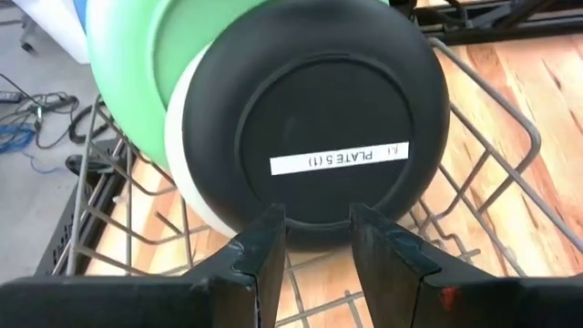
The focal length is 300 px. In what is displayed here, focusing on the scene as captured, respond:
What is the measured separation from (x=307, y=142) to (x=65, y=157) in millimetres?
1909

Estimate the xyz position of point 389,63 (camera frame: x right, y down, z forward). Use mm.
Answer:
(54, -58, 165)

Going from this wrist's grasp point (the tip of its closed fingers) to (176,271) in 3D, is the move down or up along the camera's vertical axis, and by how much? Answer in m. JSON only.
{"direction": "down", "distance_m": 0.089}

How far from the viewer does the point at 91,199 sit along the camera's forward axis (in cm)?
37.0

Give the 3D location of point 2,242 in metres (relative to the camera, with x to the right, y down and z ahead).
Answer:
(-1.364, 0.355, 1.368)

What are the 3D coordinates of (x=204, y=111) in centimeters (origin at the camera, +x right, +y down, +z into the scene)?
(-5.3, -3.3, 17.5)

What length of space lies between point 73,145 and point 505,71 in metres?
1.979

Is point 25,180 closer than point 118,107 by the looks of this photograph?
No

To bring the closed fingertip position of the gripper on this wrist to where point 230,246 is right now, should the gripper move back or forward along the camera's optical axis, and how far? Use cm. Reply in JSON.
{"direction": "back", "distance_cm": 3.9}

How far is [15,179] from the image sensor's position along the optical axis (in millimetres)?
1587

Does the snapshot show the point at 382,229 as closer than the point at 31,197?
Yes

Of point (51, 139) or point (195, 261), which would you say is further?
point (51, 139)

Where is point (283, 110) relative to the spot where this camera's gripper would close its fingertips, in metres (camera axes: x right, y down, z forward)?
(-0.016, -0.052, 0.063)

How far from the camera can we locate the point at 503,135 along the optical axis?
32.5 cm

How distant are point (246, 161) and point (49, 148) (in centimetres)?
202.3

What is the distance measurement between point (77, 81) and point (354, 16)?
8.054 ft

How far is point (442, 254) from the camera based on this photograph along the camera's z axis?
0.068 meters

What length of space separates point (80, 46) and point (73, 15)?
0.199 meters

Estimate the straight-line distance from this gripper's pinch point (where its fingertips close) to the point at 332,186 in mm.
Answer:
85

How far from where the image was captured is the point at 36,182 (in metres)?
1.537

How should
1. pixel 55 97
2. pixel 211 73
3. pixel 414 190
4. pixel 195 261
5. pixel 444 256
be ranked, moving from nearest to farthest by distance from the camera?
pixel 444 256, pixel 211 73, pixel 414 190, pixel 195 261, pixel 55 97

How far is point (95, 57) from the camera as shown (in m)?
0.196

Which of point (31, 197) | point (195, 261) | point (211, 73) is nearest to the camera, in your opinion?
point (211, 73)

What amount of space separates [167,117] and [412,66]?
16.3 centimetres

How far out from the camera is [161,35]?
0.621 feet

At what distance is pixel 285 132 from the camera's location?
0.582 feet

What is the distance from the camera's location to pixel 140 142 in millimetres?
220
